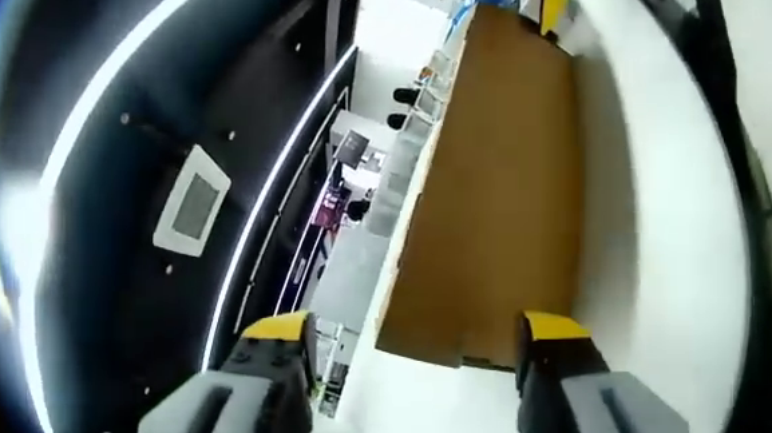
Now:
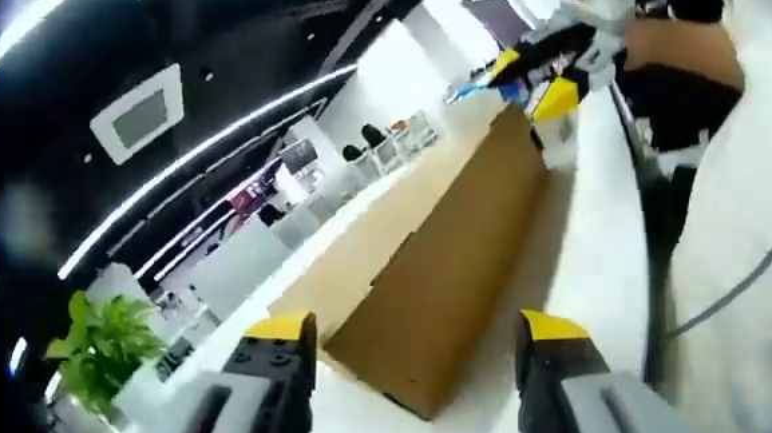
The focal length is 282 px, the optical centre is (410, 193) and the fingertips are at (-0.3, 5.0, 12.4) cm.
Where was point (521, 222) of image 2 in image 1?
[572, 119]
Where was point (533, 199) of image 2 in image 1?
[572, 93]
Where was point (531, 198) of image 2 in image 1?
[570, 93]
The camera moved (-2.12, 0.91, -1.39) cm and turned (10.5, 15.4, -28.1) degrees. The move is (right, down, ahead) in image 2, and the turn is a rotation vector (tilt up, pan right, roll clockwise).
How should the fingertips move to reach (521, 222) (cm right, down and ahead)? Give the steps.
Match in image 1: (572, 119)
Lens distortion: too large to triangulate
Estimated depth ≈ 25.1 cm
Right of the camera ≈ 10.5 cm
Down from the camera ≈ 2.7 cm
Offset = (right, down, depth) - fingertips = (10.5, 2.7, 25.1) - (-0.3, 5.0, 12.4) = (10.8, -2.3, 12.7) cm
Between the fingers? no
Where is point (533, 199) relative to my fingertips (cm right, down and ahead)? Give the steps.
Match in image 1: (572, 93)
Lens distortion: too large to triangulate
Estimated depth ≈ 27.7 cm
Right of the camera ≈ 12.9 cm
Down from the camera ≈ 0.7 cm
Offset = (right, down, depth) - fingertips = (12.9, 0.7, 27.7) - (-0.3, 5.0, 12.4) = (13.2, -4.3, 15.3) cm
Between the fingers? no
